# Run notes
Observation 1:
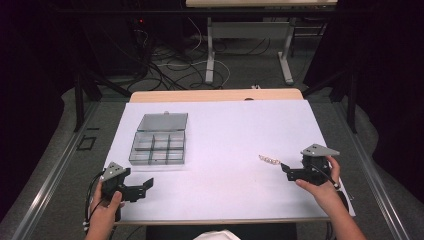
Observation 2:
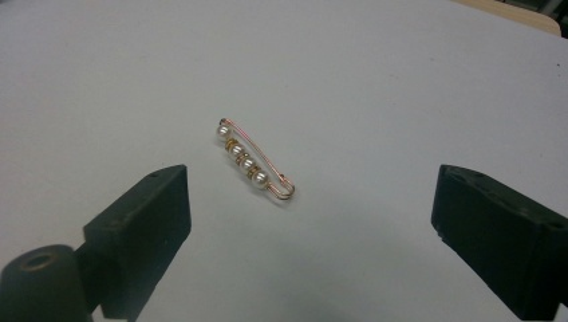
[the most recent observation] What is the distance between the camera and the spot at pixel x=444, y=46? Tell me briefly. About 285 mm.
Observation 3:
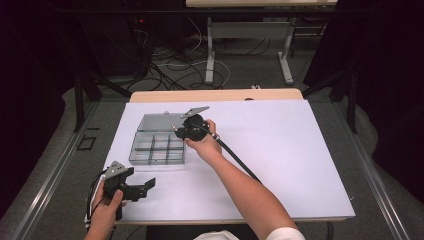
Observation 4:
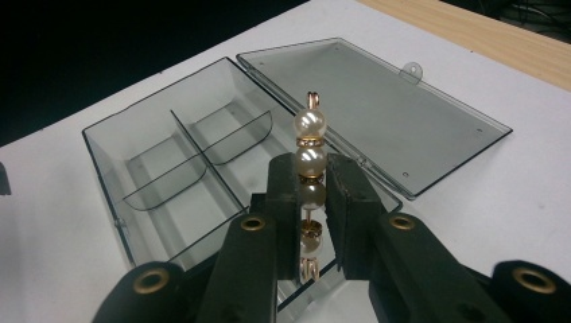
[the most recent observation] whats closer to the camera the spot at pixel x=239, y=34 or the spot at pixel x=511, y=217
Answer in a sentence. The spot at pixel x=511, y=217 sits closer.
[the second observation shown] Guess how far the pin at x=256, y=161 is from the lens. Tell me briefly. Approximately 193 mm.
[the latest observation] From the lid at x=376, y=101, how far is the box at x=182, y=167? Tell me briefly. Best guess: 163 mm.
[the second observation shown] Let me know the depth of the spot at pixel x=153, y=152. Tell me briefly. Roughly 194 mm.
